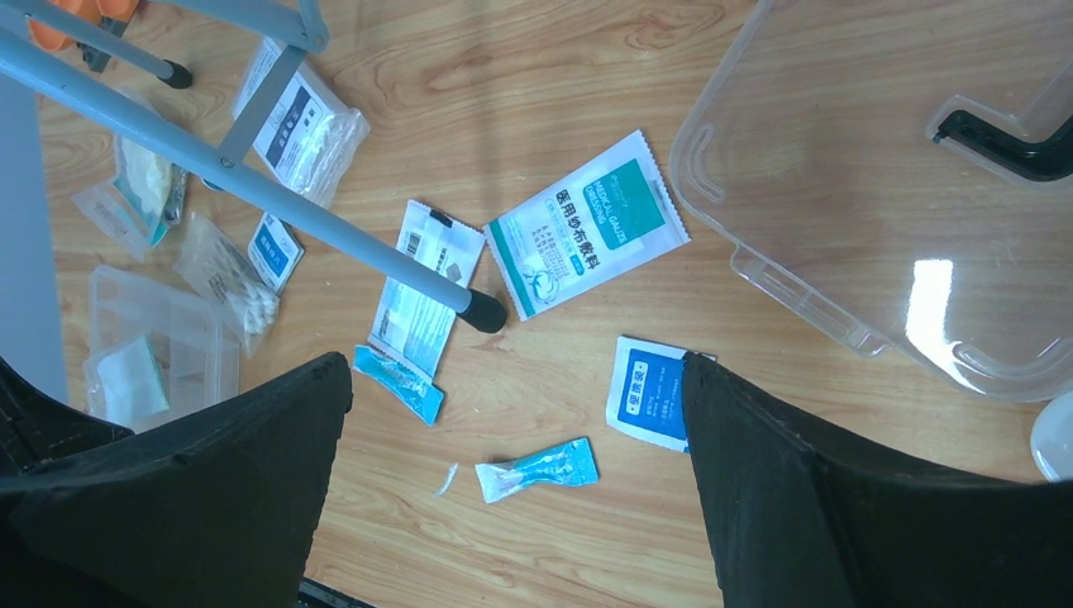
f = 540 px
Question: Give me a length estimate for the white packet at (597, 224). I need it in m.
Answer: 0.10 metres

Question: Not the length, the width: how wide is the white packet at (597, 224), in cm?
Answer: 6 centimetres

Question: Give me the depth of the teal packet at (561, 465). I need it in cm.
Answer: 30 centimetres

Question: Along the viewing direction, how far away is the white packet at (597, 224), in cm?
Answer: 28 centimetres

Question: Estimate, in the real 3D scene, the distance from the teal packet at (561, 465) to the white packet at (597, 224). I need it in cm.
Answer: 13 centimetres

